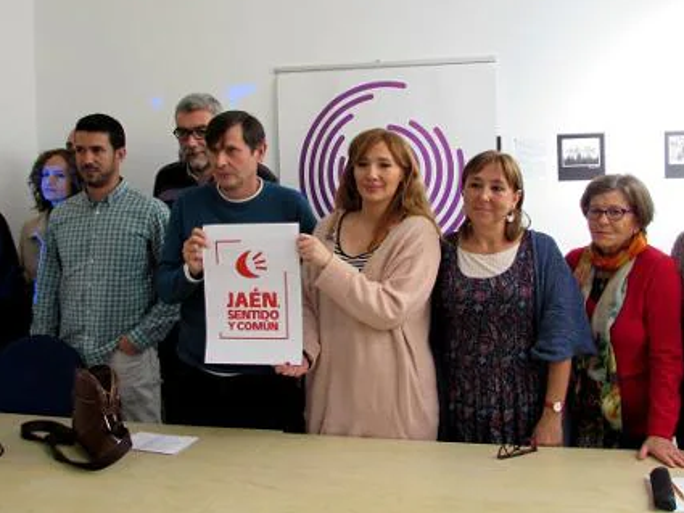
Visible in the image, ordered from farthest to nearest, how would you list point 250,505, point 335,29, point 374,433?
1. point 335,29
2. point 374,433
3. point 250,505

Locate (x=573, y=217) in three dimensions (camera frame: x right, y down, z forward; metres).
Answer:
(1.16, -0.19, 3.82)

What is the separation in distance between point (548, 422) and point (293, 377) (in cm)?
78

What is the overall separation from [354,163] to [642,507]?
3.89 ft

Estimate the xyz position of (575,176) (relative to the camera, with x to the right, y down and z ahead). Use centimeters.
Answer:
(116, -40, 378)

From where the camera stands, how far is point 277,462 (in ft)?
6.54

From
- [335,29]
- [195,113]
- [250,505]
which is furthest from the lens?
[335,29]

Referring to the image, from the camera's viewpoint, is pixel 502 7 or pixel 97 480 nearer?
pixel 97 480

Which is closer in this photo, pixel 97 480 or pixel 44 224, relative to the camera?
pixel 97 480

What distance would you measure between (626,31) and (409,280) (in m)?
2.30

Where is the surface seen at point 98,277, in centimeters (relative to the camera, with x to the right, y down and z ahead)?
(-89, 8, 281)

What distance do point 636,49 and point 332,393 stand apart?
2.50m

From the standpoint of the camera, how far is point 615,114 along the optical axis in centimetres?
373

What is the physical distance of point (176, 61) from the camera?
13.8ft

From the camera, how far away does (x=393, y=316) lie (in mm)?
2077

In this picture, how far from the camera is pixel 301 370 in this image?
7.18 ft

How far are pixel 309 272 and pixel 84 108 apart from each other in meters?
2.68

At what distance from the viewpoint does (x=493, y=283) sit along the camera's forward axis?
6.99 ft

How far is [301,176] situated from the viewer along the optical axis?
4.09m

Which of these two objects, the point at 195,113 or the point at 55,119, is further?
the point at 55,119

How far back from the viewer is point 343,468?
6.33ft

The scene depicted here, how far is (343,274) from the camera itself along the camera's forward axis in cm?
207

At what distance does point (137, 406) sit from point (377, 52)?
2.16 m
